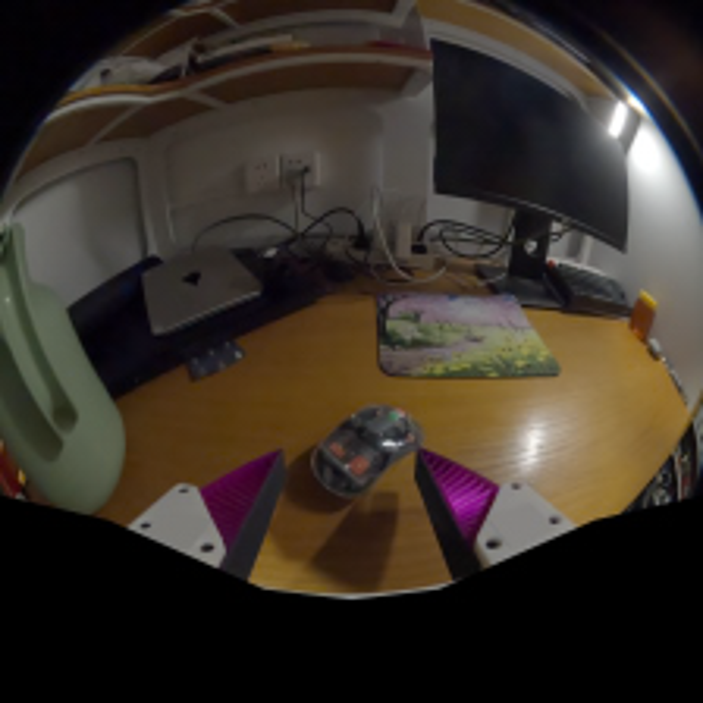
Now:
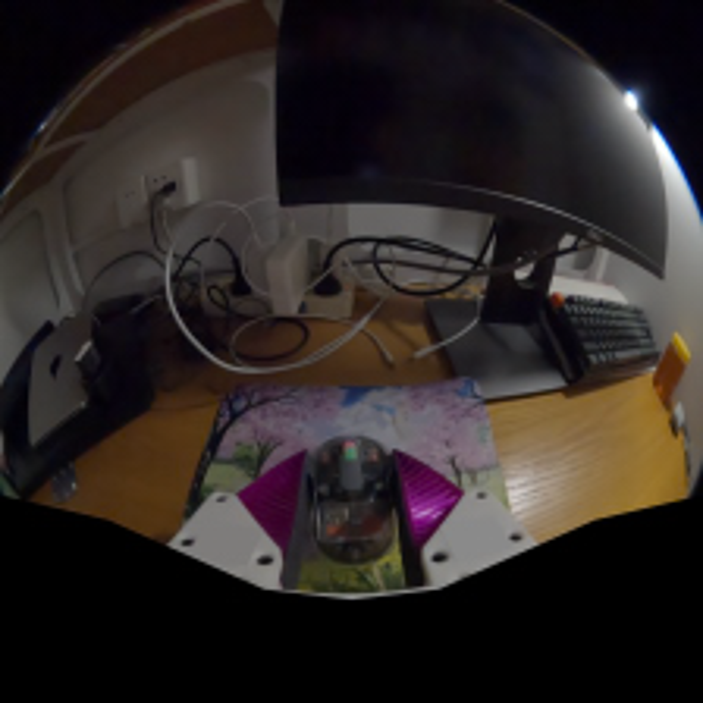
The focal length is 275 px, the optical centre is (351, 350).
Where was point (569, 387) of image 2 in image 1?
[564, 309]
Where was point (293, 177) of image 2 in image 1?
[443, 183]
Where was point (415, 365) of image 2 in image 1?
[478, 289]
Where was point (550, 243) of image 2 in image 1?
[545, 229]
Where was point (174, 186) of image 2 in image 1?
[308, 169]
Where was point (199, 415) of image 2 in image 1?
[363, 303]
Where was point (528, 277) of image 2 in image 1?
[533, 251]
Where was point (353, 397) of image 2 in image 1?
[452, 297]
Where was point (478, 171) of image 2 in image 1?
[511, 191]
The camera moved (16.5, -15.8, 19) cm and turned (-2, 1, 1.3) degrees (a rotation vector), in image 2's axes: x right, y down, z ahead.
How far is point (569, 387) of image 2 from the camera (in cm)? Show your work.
Same point in image 1: (564, 309)
Lens distortion: too large to triangulate
Depth ~ 26.1 cm
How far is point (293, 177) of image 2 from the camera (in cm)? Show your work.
Same point in image 1: (443, 183)
Lens distortion: too large to triangulate
Depth ~ 14.9 cm
